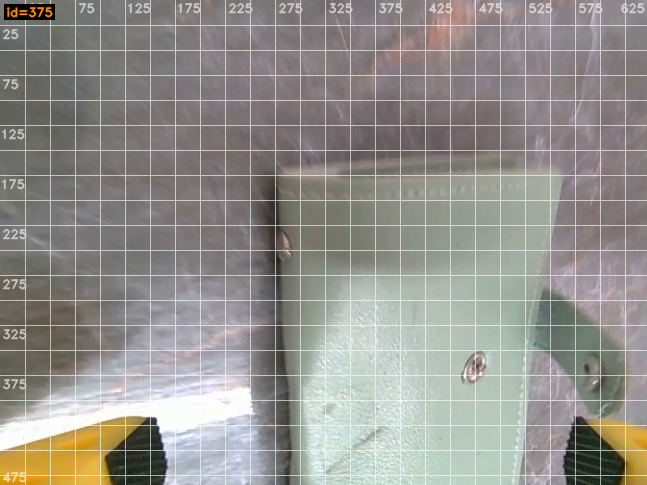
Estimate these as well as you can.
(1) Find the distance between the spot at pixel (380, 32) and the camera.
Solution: About 124 millimetres.
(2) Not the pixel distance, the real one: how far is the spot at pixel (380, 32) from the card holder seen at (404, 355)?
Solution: About 78 millimetres.
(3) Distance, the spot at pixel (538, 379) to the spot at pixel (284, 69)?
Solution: About 148 millimetres.
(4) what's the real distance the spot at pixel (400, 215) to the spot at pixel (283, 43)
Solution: About 45 millimetres.
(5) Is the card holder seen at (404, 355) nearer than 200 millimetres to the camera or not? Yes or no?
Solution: Yes.
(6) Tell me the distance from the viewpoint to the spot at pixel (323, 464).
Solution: About 127 millimetres.
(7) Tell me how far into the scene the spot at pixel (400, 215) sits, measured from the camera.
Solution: About 111 millimetres.
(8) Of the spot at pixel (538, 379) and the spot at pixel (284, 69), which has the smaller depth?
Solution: The spot at pixel (284, 69).
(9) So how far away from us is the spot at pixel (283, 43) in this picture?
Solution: About 113 millimetres.
